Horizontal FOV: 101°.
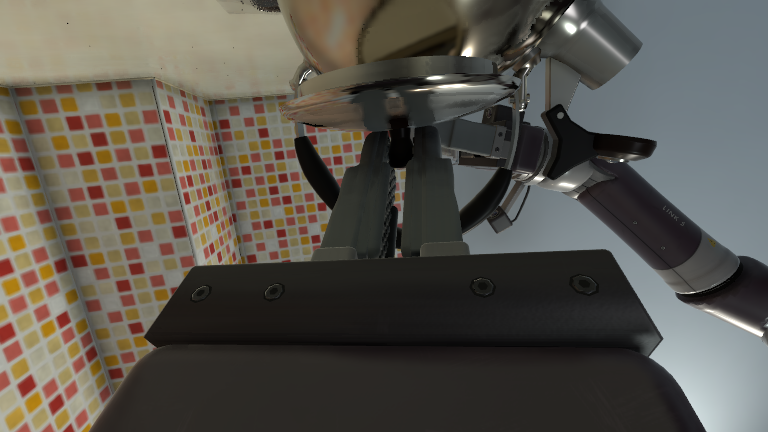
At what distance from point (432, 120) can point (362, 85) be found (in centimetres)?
3.9

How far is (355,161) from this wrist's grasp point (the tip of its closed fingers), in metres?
0.588

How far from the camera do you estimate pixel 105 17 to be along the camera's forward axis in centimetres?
26.9

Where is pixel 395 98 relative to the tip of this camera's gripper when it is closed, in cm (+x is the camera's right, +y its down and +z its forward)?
(-0.7, -0.6, -5.8)

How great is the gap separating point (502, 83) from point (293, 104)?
67 millimetres

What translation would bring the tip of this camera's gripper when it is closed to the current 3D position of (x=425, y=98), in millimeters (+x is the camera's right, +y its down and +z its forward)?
(3, -6, -56)

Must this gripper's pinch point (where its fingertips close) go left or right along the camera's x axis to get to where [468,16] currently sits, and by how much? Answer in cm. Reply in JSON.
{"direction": "right", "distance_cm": 2.5}

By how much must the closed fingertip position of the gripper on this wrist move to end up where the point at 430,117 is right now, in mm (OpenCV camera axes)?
(7, -6, -38)

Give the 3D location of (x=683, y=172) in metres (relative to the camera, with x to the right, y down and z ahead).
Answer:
(0.833, -0.121, 0.879)

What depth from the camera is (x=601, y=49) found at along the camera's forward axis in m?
0.164

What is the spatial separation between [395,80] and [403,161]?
0.048 metres

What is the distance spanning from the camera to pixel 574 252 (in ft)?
0.207

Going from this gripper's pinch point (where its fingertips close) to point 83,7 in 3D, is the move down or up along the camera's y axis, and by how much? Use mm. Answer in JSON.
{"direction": "up", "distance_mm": 136}

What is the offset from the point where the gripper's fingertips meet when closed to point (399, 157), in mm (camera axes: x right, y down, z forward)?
(-3, 4, -18)

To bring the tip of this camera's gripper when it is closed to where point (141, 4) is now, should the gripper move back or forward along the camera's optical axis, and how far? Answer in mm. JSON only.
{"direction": "forward", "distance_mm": 103}

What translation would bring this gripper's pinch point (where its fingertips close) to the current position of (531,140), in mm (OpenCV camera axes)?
(143, -49, 177)

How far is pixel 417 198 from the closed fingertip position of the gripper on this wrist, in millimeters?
55

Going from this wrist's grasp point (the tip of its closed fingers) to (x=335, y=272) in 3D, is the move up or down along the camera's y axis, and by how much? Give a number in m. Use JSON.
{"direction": "down", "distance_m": 0.041}

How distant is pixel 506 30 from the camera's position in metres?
0.140

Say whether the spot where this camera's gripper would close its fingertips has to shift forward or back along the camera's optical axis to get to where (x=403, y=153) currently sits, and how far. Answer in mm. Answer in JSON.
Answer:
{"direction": "back", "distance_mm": 19}
